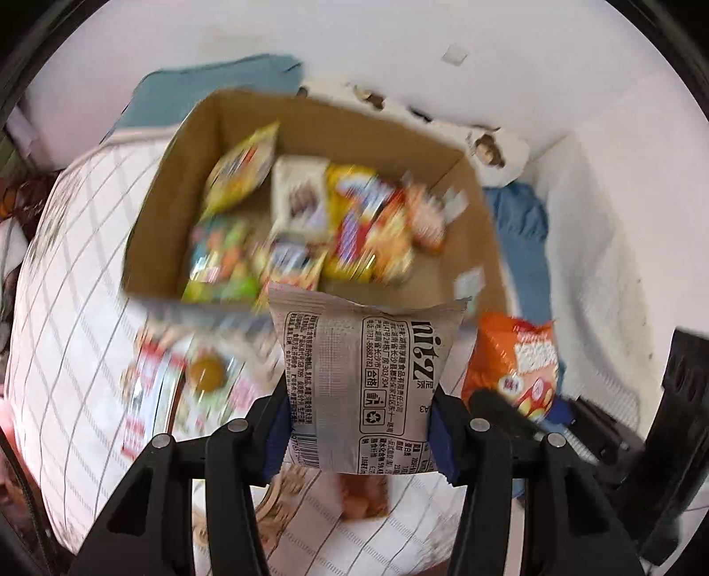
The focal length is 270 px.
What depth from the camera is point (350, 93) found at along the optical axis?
806 millimetres

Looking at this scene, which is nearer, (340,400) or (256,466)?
(256,466)

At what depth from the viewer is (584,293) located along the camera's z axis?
2.775 feet

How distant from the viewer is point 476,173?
29.7cm

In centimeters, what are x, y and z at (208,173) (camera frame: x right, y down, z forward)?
(-17.8, -15.2, 26.5)

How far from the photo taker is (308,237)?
28.5cm

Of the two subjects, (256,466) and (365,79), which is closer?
(256,466)

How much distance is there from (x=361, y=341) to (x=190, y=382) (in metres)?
0.226

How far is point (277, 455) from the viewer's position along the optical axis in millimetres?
75

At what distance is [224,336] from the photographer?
0.255 meters

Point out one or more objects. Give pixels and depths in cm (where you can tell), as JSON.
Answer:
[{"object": "tabletop", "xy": [67, 310]}, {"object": "grey-brown packet", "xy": [362, 376], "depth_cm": 9.5}]

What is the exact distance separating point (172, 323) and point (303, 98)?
0.280m

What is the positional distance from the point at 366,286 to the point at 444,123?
3.246 ft

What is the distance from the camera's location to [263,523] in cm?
22.6

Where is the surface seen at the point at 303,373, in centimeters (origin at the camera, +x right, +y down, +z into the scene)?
(-2.0, 2.7, 9.7)

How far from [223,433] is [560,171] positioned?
1.463m

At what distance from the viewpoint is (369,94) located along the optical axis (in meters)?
0.833

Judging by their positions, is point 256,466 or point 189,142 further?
point 189,142
